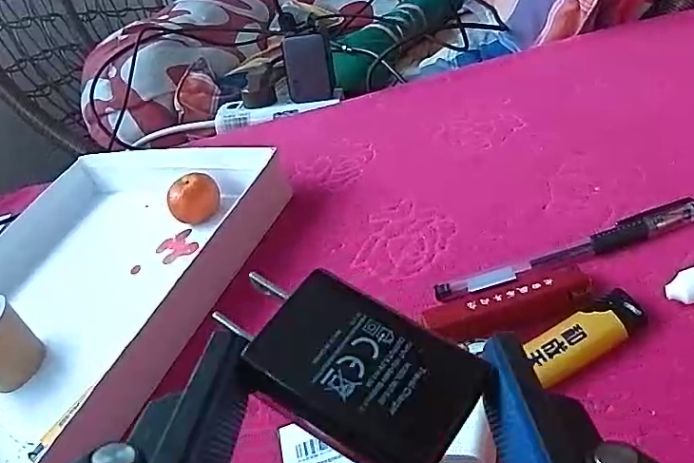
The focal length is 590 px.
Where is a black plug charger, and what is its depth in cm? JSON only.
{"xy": [366, 387], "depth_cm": 10.8}
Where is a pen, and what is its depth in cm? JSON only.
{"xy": [570, 259], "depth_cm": 27.7}
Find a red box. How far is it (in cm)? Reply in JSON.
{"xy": [504, 301], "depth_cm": 25.2}
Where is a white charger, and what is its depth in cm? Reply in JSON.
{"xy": [471, 458], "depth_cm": 19.1}
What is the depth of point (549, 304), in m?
0.249
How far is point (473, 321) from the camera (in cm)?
24.8
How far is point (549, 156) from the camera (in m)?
0.352
